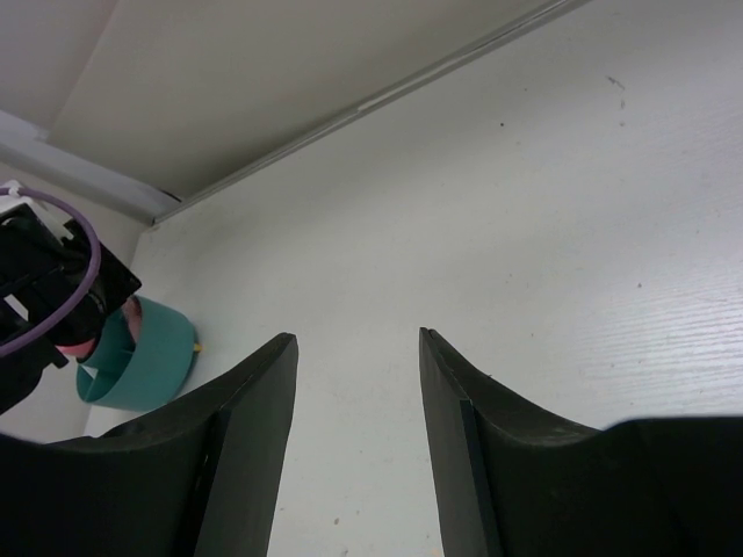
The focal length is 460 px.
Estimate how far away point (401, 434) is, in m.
0.407
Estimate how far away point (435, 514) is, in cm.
36.2
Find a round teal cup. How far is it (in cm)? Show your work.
Position in the image: (124, 376)
Endpoints: (114, 406), (164, 306)
Apparent size = √((164 - 114)² + (406 - 306)²) = 112 px
Physical size ≈ 13.6 cm
Distance from the camera = focal length × physical size / apparent size = 460 × 13.6 / 112 = 55.9 cm
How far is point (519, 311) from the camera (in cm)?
38.6
